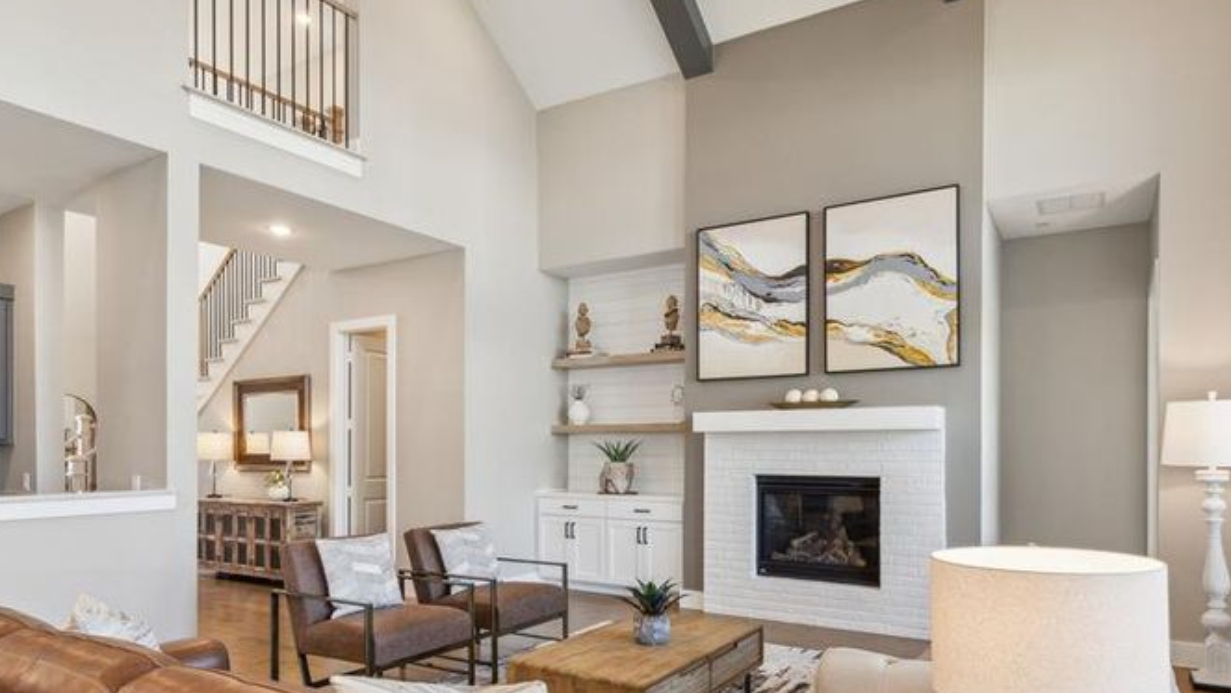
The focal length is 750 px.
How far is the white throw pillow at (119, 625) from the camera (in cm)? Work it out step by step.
Edge pixels: (70, 613), (160, 643)
Actual size ≈ 26.7 cm
Apparent size = √((160 − 70)² + (643 − 613)²) = 95 px
Depth = focal length × actual size ÷ apparent size = 750 × 26.7 ÷ 95 = 210.8 cm
